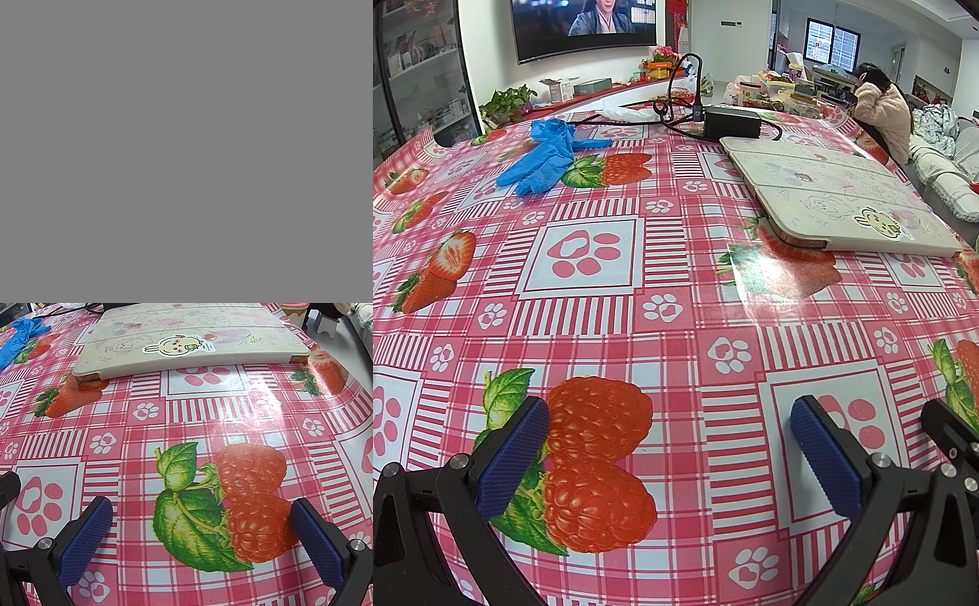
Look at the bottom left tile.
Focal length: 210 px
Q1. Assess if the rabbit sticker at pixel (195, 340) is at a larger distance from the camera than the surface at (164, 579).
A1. Yes

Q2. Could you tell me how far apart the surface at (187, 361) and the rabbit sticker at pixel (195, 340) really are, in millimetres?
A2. Roughly 34 millimetres.

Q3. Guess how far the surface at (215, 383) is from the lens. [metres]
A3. Its depth is about 0.170 metres.

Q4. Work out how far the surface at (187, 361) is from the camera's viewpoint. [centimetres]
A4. The camera is 17.5 centimetres from the surface at (187, 361).

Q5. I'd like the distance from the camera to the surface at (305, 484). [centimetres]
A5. Close to 11.7 centimetres.

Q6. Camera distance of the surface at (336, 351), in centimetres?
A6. I'd say 121.5 centimetres.

